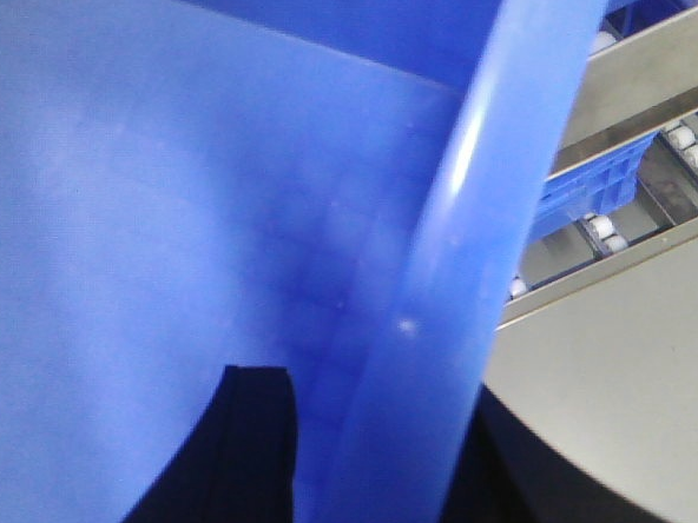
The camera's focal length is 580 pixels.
[INFO] the bin at [140, 193] depth from viewpoint (cm): 27.1
[INFO] the spot at [367, 426] depth (cm): 8.5
[INFO] depth order the spot at [140, 504] vs the spot at [340, 292] - farther: spot at [340, 292]
[INFO] farther from camera (the spot at [305, 454] vs the spot at [259, 352]): spot at [259, 352]
[INFO] the bin at [140, 193] to the spot at [140, 504] dist (cm): 21.7
